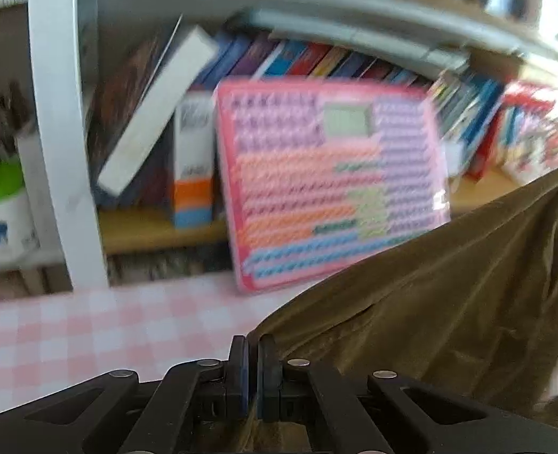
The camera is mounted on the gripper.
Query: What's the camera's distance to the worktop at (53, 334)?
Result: about 12.4 inches
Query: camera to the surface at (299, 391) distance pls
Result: about 3.9 inches
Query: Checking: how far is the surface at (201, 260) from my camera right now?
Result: about 17.3 inches
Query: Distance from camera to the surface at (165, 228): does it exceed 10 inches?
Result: yep
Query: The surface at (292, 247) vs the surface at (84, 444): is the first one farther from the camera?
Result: yep
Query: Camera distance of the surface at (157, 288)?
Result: about 15.4 inches
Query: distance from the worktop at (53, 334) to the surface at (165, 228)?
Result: about 6.5 inches
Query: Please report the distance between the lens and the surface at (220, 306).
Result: about 14.8 inches
